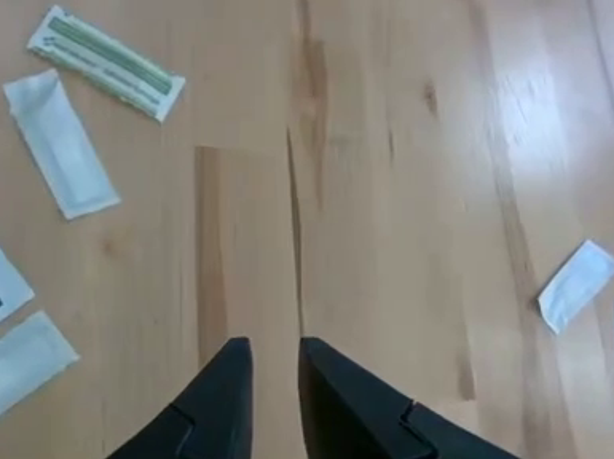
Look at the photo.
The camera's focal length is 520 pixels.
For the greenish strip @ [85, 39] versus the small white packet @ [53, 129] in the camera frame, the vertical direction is up.
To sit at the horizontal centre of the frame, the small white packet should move right.
